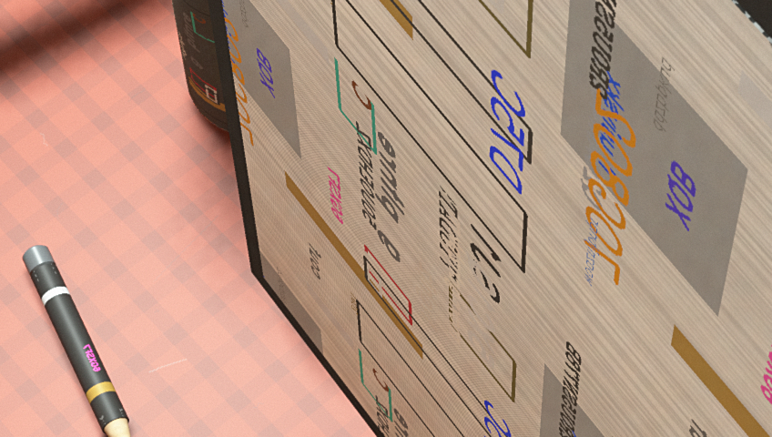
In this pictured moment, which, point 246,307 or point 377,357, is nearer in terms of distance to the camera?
point 377,357

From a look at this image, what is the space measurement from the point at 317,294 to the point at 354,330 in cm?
2.1

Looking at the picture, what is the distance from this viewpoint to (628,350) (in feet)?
1.54

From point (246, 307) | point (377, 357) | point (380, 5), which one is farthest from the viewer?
point (246, 307)

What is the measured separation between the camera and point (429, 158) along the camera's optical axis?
51.4 centimetres

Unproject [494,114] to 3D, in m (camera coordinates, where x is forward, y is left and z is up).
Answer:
(0.463, -0.021, 0.020)

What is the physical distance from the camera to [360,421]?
79.1 centimetres

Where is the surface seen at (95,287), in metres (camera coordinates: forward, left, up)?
(0.818, 0.098, -0.023)

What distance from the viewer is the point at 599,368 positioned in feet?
1.61

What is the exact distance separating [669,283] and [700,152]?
48 millimetres

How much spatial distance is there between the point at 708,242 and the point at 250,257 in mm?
327

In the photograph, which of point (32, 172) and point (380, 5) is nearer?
point (380, 5)

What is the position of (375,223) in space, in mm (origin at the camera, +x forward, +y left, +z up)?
(577, 2, -1)

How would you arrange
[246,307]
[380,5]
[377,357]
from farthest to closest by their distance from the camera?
[246,307] > [377,357] > [380,5]

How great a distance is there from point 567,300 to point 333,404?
0.32 m

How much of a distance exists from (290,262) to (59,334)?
153 mm

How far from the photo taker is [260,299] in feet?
2.67

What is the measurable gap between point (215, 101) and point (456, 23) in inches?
14.97

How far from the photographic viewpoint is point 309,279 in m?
0.67

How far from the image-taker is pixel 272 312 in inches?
31.96

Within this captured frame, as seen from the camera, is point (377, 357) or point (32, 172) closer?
point (377, 357)

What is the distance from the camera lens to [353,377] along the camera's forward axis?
0.68 m

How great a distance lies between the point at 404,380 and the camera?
24.98 inches
